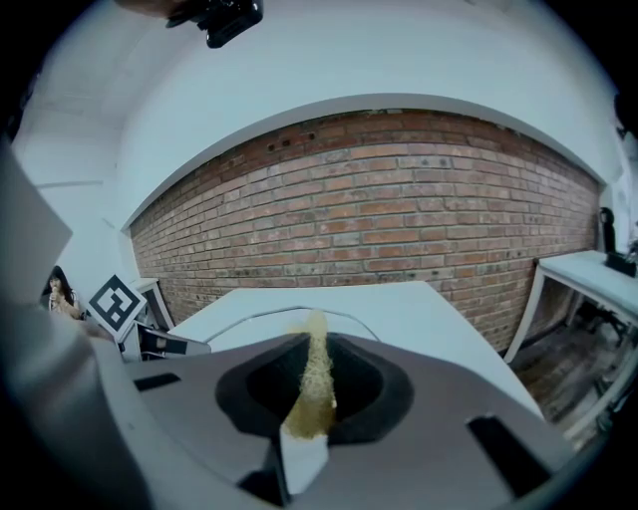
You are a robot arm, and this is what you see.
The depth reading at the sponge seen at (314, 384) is 0.09 m.
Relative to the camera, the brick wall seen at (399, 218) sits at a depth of 0.55 m.
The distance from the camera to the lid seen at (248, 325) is 0.38 m.
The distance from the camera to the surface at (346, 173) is 0.55 m.
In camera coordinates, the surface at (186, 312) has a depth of 1.02 m.
